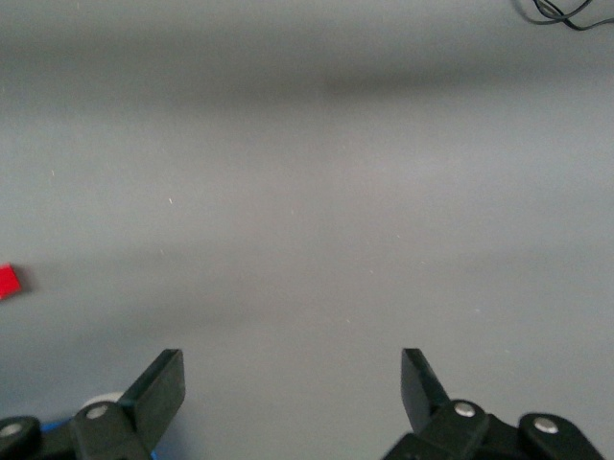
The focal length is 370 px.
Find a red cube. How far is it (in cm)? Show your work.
Position in the image: (10, 283)
Edge pixels: (10, 266), (10, 295)
Size in the image = 295 − 266 = 29 px
Actual size ≈ 3.7 cm
Depth = focal length × actual size ÷ size in the image = 370 × 3.7 ÷ 29 = 47.2 cm
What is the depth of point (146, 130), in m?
0.461
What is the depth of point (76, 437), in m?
0.096
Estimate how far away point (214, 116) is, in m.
0.464
